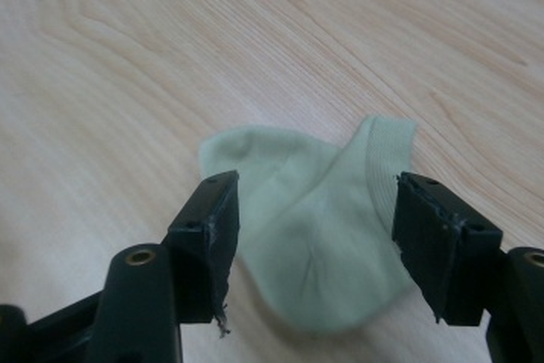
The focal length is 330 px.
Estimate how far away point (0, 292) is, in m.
0.135
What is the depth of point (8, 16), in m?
0.206
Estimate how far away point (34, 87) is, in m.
0.181
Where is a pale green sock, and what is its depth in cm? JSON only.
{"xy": [317, 188], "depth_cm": 14.4}
